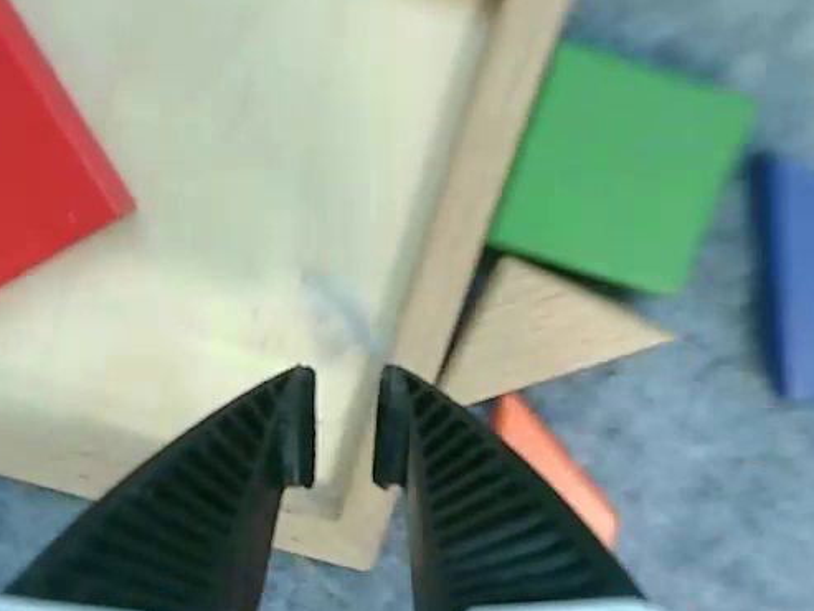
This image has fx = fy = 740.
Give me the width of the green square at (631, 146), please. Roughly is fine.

3 cm

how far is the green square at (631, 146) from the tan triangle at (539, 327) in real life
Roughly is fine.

3 cm

